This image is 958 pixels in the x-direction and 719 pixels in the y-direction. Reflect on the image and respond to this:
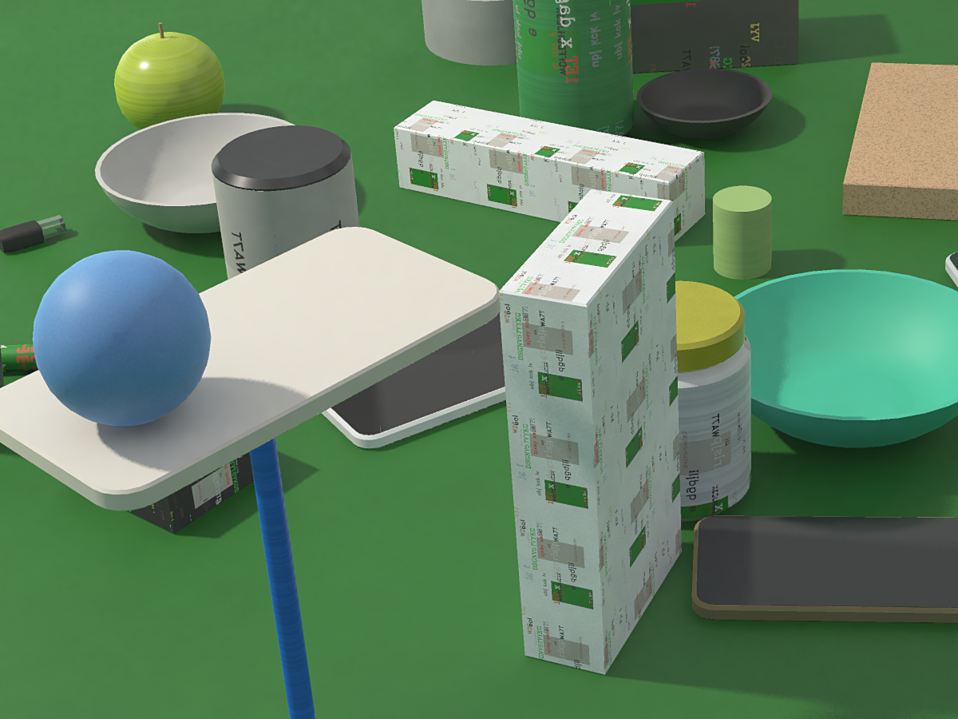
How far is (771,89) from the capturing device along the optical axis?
4.490ft

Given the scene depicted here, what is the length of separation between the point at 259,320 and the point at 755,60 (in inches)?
29.67

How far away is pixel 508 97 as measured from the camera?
4.550 feet

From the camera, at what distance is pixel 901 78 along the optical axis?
1.316 meters

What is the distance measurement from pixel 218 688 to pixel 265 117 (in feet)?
1.704

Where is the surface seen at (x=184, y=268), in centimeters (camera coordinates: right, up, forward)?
(-17.4, 5.4, 120.4)

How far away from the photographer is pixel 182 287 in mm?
650

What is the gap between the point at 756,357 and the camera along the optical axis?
104.3cm

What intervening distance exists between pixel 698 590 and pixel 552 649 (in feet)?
0.241

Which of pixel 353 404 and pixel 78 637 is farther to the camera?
pixel 353 404

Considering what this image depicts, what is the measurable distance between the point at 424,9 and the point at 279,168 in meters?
0.438

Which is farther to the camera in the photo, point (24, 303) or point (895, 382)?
point (24, 303)

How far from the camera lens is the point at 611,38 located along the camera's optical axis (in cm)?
127.2

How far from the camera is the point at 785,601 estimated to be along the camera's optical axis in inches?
34.61

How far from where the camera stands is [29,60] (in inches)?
59.36

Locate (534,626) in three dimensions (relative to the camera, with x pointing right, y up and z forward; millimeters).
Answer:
(23, -113, 861)

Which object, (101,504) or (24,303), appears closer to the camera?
(101,504)
